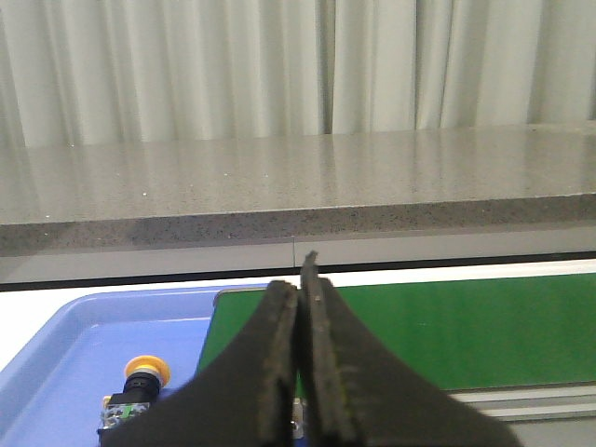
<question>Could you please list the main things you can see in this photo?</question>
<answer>Curtain, speckled ledge, blue bin, green surface, dark gripper</answer>
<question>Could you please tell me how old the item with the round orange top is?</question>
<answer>I'm sorry, but its age can't be told from the photo.</answer>
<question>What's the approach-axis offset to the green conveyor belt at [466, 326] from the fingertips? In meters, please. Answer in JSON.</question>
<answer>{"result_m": 0.218}</answer>
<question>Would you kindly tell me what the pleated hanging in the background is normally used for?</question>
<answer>Covering a window or screening an area</answer>
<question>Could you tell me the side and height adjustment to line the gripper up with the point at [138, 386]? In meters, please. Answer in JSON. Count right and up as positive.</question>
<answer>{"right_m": -0.129, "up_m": -0.201}</answer>
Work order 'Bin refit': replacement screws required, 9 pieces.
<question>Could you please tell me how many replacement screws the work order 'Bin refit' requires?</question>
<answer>The work order requires 9 pieces.</answer>
